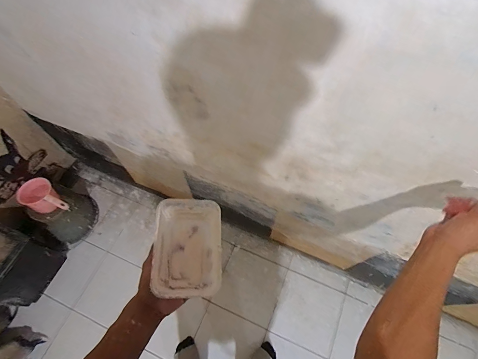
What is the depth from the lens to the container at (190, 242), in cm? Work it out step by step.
Edge pixels: (185, 199), (185, 298)
Actual size across the view ≈ 18.1 cm
Size in the image = 298 - 199 = 99 px
Focal length ≈ 280 px
Depth = focal length · actual size / size in the image = 280 · 18.1 / 99 = 51.2 cm
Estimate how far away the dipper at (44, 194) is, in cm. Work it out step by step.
Edge pixels: (18, 203), (66, 203)
Actual size across the view ≈ 21.8 cm
Size in the image = 66 - 18 = 48 px
Depth = focal length · actual size / size in the image = 280 · 21.8 / 48 = 127.2 cm
